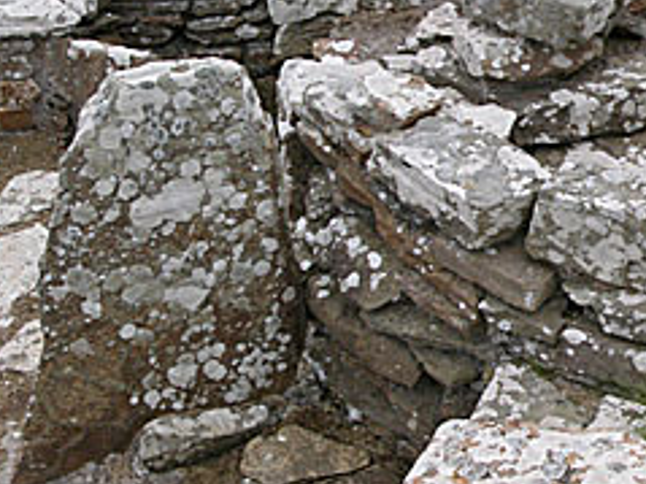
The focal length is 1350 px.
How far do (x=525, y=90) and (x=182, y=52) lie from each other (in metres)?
3.84

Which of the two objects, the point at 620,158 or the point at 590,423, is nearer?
the point at 590,423

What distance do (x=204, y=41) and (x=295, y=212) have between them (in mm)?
3472

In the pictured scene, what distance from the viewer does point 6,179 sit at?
28.4 ft

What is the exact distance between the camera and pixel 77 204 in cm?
565

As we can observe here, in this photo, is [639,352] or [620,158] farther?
[620,158]

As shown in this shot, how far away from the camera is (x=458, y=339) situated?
5.52 m

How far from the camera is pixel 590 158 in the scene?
18.7 feet

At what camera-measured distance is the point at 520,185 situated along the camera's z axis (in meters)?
5.18

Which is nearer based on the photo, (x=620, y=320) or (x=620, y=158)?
(x=620, y=320)

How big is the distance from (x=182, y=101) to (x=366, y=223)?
0.93 m

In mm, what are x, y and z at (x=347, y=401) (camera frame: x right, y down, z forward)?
(115, 723, 6125)

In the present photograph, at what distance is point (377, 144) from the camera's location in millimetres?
5565

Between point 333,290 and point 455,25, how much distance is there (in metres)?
1.47

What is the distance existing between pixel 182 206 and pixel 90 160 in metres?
0.41

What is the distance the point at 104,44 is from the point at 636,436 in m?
4.97

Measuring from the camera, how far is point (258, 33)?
942cm

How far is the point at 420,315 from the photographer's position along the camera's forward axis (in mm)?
5680

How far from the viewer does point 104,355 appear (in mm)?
5902

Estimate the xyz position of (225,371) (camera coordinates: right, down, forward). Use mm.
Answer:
(-423, 577, 6073)

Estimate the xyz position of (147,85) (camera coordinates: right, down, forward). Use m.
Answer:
(-0.70, -0.63, 5.60)
